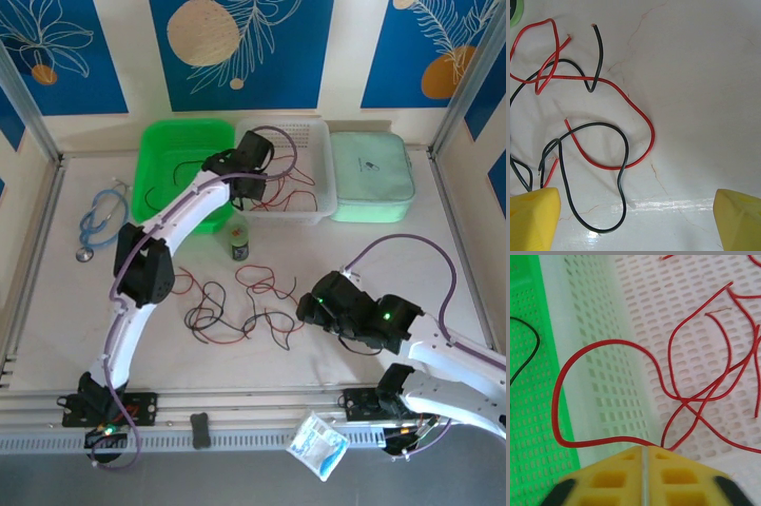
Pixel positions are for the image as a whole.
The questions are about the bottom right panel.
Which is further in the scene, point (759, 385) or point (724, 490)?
point (759, 385)

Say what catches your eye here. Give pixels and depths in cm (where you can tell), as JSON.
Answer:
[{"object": "green basket", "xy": [520, 385], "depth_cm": 24.0}, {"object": "red cable", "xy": [604, 343]}, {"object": "white basket", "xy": [604, 385], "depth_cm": 15.5}]

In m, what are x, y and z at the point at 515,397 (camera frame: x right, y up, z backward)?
(-0.139, -0.020, -0.239)

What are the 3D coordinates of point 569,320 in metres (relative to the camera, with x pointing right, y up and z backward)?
(-0.046, 0.042, -0.144)

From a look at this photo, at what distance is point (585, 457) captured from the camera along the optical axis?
114 mm

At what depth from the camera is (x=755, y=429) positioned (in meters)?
0.19

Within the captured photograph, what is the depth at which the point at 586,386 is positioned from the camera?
13.4 centimetres

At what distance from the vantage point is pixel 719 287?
8.80 inches

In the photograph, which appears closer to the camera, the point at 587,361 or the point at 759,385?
the point at 587,361

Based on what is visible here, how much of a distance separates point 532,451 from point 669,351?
0.599ft

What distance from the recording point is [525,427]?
0.23 m

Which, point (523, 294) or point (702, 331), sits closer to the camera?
point (702, 331)

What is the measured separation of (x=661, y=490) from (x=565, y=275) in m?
0.16

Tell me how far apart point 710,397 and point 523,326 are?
9.20 inches

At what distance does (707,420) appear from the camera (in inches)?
7.87

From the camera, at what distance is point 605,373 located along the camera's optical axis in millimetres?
163

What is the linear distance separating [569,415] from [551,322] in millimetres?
62

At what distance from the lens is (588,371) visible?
14.2cm
